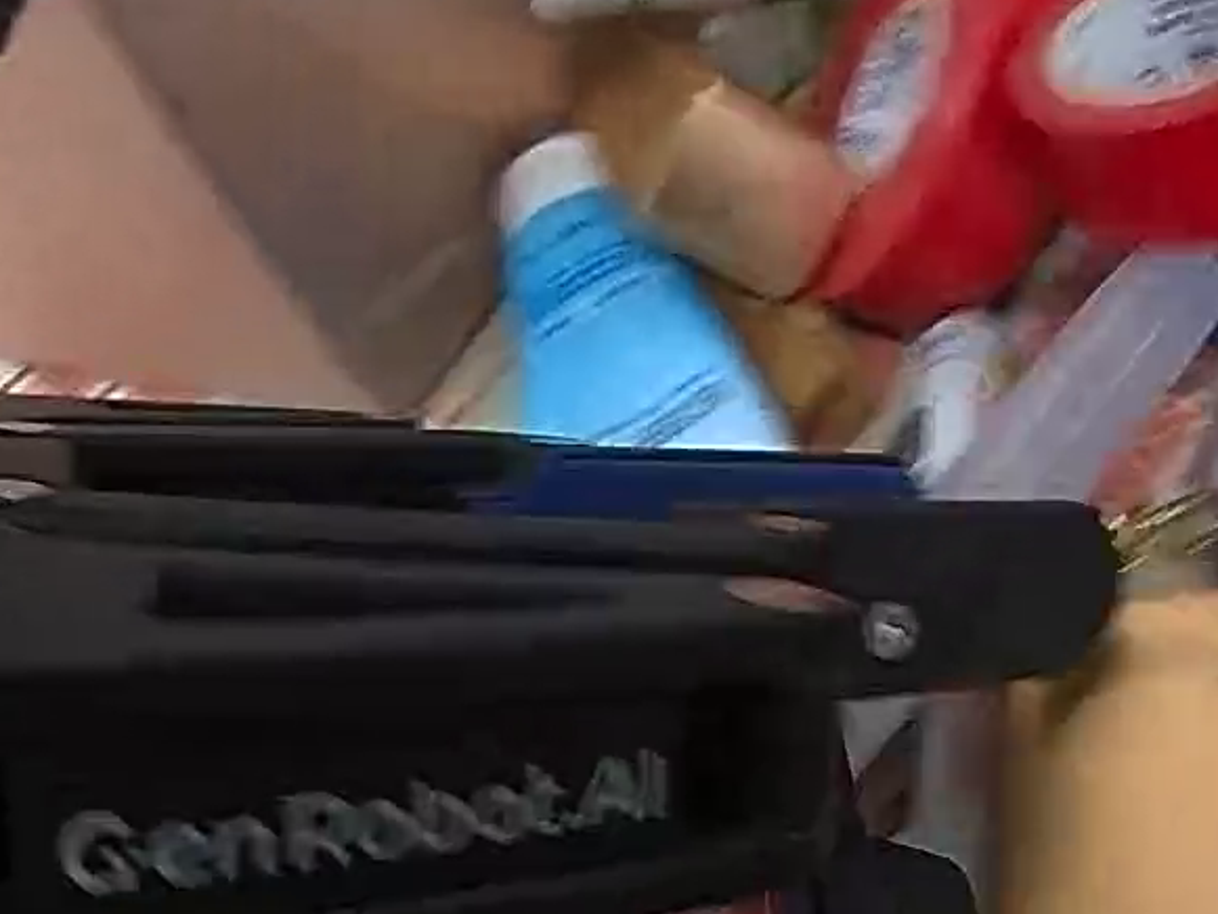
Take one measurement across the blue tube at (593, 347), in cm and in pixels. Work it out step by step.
Actual size ~ 3.6 cm
Opposite edges: (516, 402), (691, 279)
Apparent size = sqrt((691 - 516)**2 + (402 - 279)**2) = 214 px
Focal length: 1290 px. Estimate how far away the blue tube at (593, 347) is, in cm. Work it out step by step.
Distance = focal length * actual size / apparent size = 1290 * 3.6 / 214 = 21.7 cm
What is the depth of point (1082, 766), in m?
0.13
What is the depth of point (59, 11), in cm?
18.2
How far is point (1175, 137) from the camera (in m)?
0.14
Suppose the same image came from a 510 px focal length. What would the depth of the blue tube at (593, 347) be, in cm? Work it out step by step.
Distance = focal length * actual size / apparent size = 510 * 3.6 / 214 = 8.6 cm
